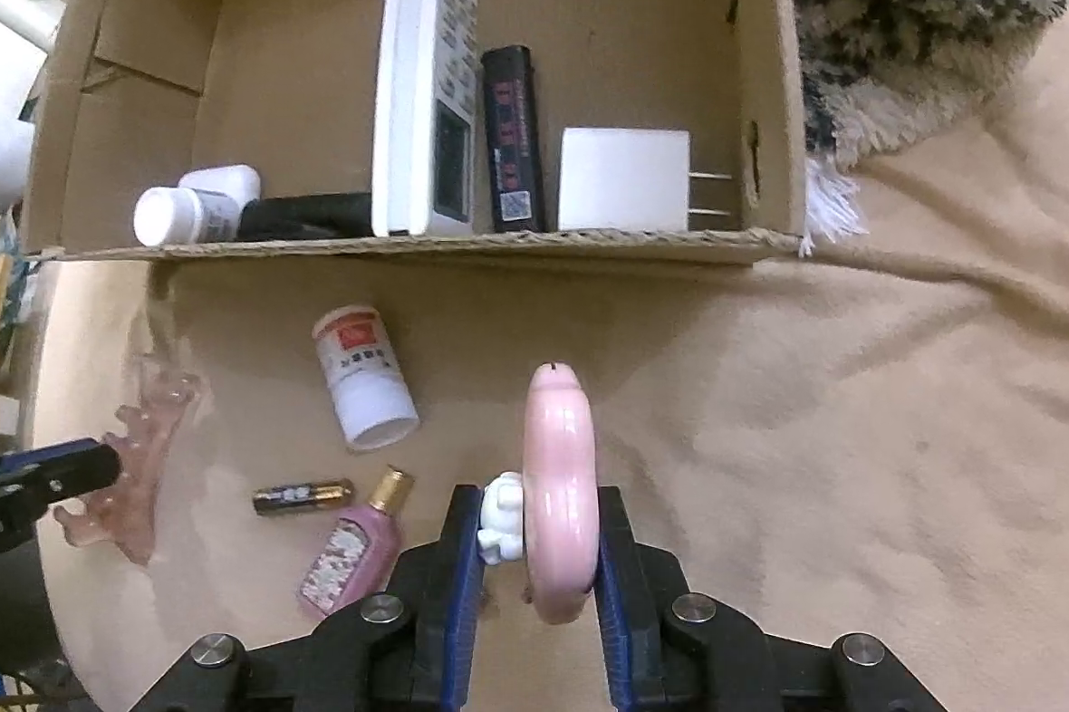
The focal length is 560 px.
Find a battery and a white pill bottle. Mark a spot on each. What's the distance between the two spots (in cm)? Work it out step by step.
Battery: at (302, 496), depth ≈ 19.4 cm
White pill bottle: at (361, 374), depth ≈ 18.3 cm
Gap across the image ≈ 5.5 cm
Depth gap = 19.4 − 18.3 = 1.1 cm
Total distance = √(gap across the image² + depth gap²) = √(5.5² + 1.1²) = 5.6 cm
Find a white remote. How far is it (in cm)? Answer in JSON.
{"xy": [425, 90], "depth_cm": 16.6}
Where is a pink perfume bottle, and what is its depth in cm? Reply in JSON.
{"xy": [356, 546], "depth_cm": 17.8}
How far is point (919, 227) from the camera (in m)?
0.164
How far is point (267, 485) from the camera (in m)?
0.205
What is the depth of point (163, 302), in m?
0.241
